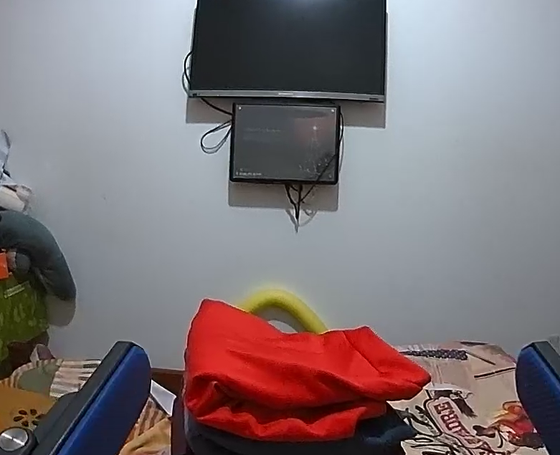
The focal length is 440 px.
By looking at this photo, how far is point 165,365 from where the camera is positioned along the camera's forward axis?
173.8cm

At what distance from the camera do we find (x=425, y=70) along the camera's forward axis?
1568mm

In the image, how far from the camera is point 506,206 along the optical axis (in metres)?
1.620

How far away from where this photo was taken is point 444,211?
1.628 metres

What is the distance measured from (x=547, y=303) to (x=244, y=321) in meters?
1.677

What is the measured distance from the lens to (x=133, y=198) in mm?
1653

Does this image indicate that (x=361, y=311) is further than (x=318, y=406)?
Yes

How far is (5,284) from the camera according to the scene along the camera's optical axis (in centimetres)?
141.6

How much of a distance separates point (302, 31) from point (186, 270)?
999 mm

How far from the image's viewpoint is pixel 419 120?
1591 millimetres

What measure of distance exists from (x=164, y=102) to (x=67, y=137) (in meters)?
0.442

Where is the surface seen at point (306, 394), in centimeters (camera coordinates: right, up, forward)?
(2.2, -15.7, 39.3)

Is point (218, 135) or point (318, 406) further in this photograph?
point (218, 135)

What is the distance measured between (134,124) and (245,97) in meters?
0.454

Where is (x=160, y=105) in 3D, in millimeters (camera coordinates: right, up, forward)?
(-464, 462, 1607)

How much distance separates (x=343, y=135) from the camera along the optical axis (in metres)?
1.605

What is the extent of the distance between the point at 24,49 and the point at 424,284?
6.491 ft

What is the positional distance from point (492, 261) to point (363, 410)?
1470 millimetres

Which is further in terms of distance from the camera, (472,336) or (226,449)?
(472,336)

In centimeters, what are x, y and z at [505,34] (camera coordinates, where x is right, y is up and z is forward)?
(92.1, 81.7, 153.8)

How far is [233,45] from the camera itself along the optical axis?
1.512 m
